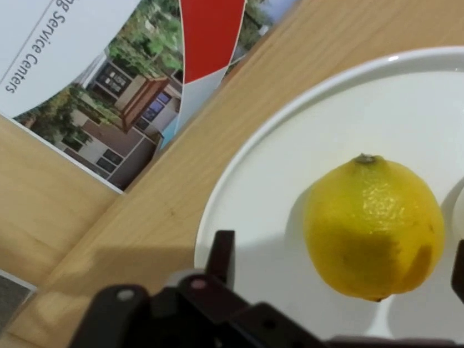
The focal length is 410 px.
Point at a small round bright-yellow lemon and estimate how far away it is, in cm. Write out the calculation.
Pixel: (375, 227)
Endpoints: (341, 165), (405, 292)
Size in pixels = √((405 − 341)² + (292 − 165)²) = 142 px
Physical size ≈ 7.0 cm
Depth = focal length × physical size / size in pixels = 410 × 7.0 / 142 = 20.2 cm
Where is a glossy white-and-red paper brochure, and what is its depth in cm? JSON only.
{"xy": [109, 95], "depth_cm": 23.8}
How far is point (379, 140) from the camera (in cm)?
22.4
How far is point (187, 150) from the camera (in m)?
0.226
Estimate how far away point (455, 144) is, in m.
0.226
